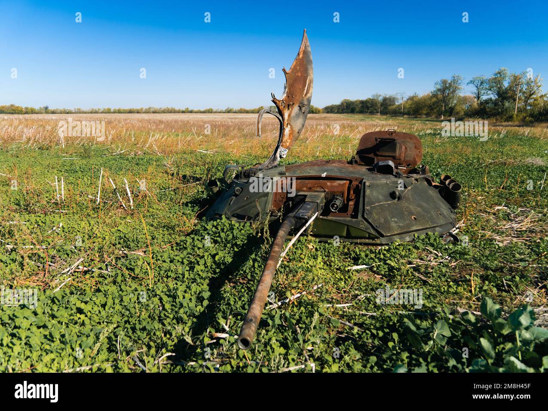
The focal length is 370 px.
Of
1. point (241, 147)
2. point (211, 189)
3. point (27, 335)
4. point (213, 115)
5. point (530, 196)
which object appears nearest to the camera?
point (27, 335)

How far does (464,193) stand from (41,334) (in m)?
9.62

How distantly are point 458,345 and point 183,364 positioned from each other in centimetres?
255

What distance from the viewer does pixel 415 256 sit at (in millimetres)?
5697

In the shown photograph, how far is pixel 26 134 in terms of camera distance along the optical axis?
1887cm

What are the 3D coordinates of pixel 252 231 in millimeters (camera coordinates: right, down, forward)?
(-356, 414, 6022)

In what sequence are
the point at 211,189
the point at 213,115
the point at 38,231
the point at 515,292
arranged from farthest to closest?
the point at 213,115, the point at 211,189, the point at 38,231, the point at 515,292

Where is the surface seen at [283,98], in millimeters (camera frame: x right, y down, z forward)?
(190, -2156, 7501)

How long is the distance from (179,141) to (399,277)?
15342 mm

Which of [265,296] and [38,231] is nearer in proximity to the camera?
[265,296]

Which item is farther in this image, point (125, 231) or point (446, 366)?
point (125, 231)

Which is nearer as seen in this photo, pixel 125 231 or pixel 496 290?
pixel 496 290

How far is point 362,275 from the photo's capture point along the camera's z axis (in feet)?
17.7

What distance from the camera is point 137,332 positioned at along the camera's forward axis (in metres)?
3.87

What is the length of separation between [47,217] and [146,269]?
11.5ft

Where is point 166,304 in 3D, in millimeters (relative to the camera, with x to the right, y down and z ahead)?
(-1241, 1149, 4304)

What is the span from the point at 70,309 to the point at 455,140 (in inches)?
949

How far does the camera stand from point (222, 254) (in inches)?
220

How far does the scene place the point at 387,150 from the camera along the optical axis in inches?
295

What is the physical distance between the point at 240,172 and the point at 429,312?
13.8 ft

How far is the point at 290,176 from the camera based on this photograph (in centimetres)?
645

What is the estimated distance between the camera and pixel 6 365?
3186 millimetres

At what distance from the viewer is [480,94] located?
53.4 m
